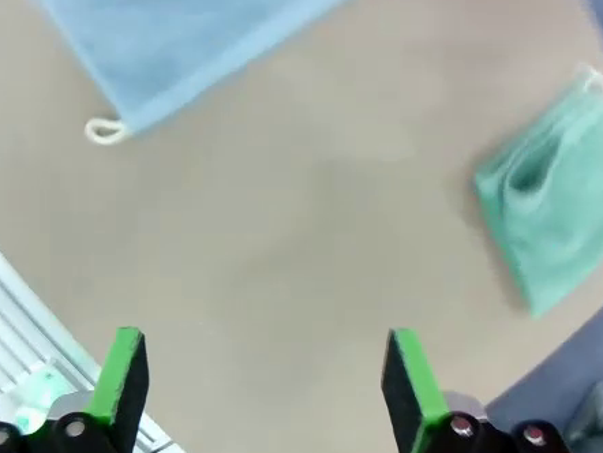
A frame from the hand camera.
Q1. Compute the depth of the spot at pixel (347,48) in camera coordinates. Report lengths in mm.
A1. 382 millimeters from the camera.

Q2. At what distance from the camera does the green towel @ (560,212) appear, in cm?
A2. Maybe 43.8 centimeters.

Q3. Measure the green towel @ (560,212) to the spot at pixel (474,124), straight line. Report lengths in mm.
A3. About 124 millimeters, straight-line.

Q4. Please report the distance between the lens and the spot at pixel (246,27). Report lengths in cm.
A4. Depth: 36.2 centimeters.

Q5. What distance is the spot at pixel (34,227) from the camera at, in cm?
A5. 36.7 centimeters or so.

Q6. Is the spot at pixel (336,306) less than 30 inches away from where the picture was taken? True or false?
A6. true

